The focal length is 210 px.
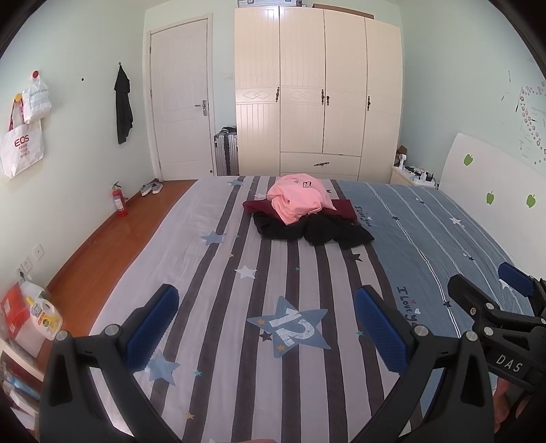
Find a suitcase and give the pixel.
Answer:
(225, 153)

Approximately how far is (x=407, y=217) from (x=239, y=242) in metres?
0.940

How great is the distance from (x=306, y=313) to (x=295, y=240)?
345 mm

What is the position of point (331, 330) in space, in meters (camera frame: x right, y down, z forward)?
(0.167, 0.288, 0.507)

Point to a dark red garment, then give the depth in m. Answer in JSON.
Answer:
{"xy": [258, 206], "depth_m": 0.980}

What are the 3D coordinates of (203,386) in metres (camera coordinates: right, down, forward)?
(-0.151, 0.369, 0.355)

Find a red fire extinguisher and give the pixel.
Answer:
(119,199)

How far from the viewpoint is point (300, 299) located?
605mm

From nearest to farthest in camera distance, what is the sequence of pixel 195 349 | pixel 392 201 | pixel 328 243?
pixel 195 349 < pixel 328 243 < pixel 392 201

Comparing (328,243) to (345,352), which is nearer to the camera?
(345,352)

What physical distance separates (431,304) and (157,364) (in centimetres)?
86.0

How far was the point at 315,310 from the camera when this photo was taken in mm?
567

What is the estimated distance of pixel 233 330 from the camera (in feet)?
1.652

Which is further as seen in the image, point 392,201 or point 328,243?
point 392,201

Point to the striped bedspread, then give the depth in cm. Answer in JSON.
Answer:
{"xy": [218, 273], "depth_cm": 69.4}

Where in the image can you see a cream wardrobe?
(317,92)

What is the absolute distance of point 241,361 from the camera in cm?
42.7

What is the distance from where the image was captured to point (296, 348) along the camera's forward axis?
461mm

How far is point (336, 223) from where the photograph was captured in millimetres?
871

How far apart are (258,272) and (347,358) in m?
0.402

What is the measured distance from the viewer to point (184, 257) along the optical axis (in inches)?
29.89

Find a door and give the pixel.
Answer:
(181, 99)

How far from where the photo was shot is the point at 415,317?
50.5cm
